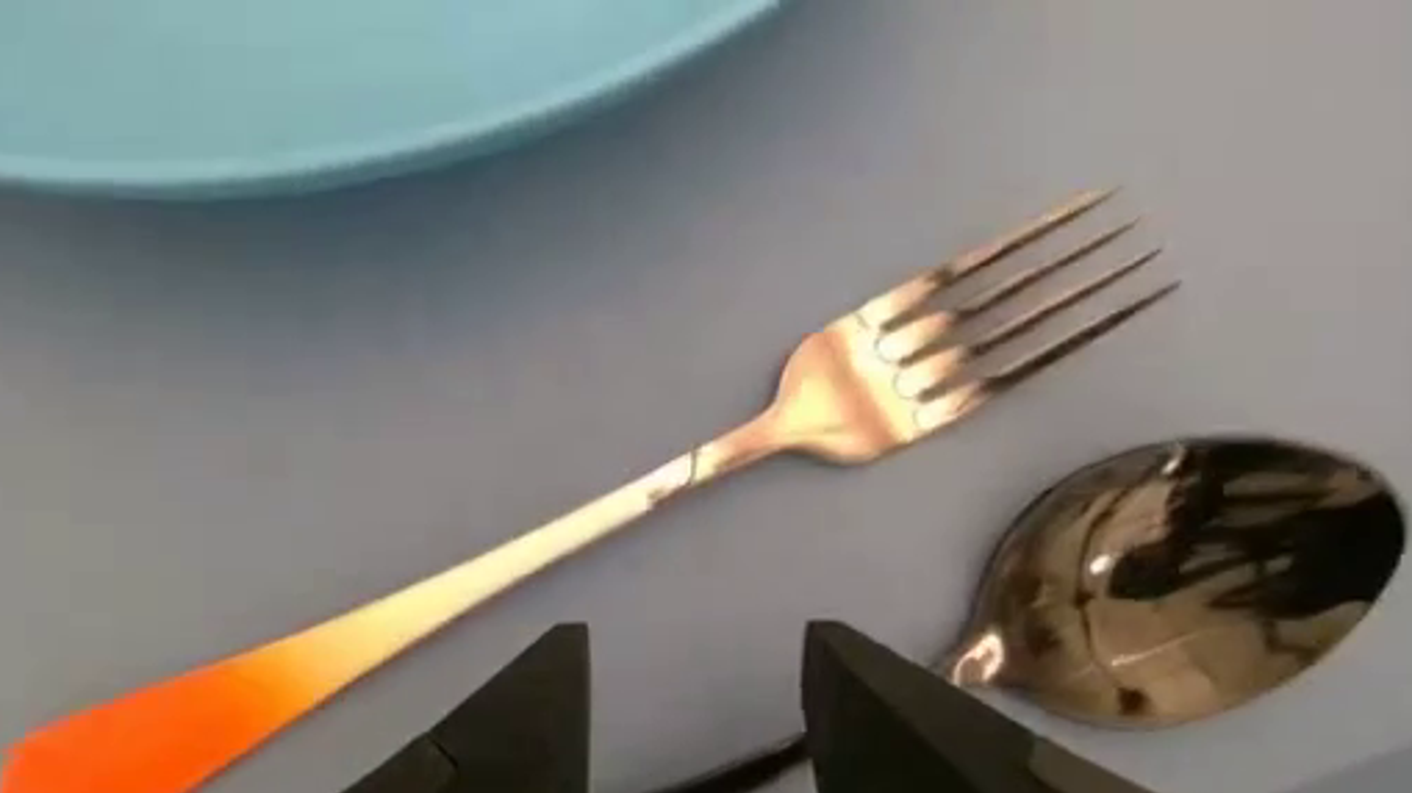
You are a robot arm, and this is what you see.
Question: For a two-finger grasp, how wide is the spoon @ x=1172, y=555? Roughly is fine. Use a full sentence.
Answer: In reality, the spoon @ x=1172, y=555 is 0.06 m wide.

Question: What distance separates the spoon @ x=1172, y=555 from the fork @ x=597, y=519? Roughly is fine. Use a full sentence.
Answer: The spoon @ x=1172, y=555 and the fork @ x=597, y=519 sit about 0.08 m from each other.

